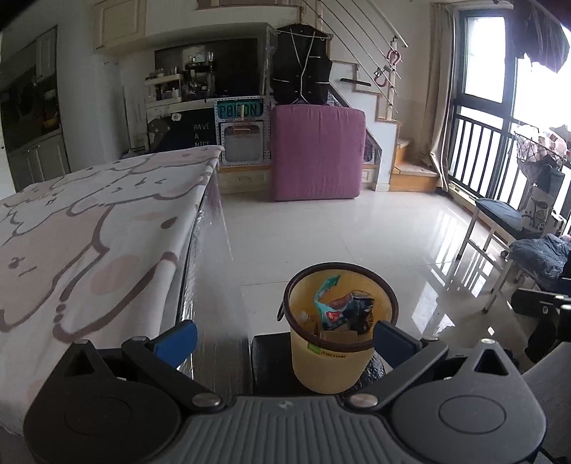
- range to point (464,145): 2.1 meters
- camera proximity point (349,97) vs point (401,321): point (401,321)
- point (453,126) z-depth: 2.2 meters
